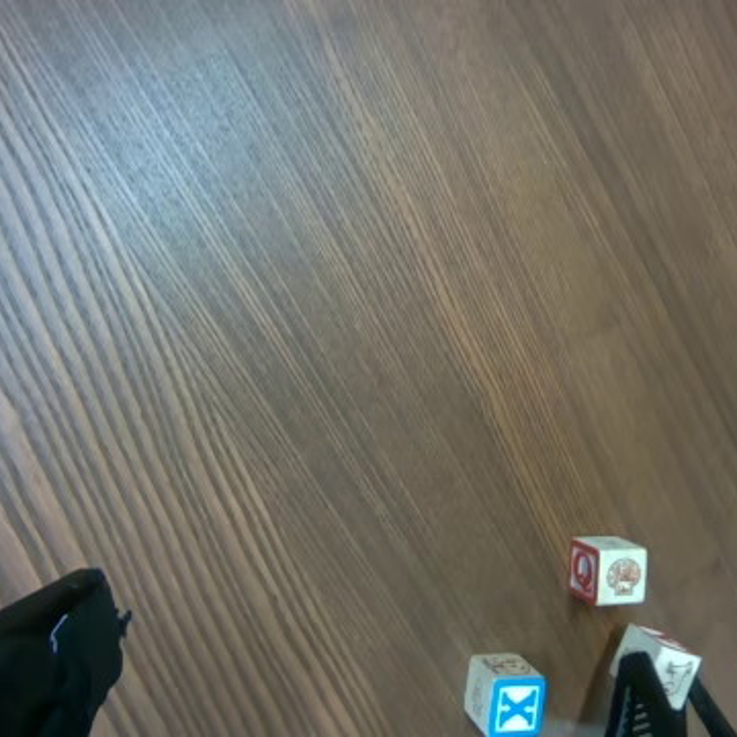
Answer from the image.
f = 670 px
the horse cube seen at [600, 553] how wide
(A) 2.5 cm
(B) 3.9 cm

B

Work out how far the horse cube seen at [600, 553] is from the blue-faced cube seen at [506, 692].
(A) 8.5 cm
(B) 4.4 cm
(C) 2.3 cm

A

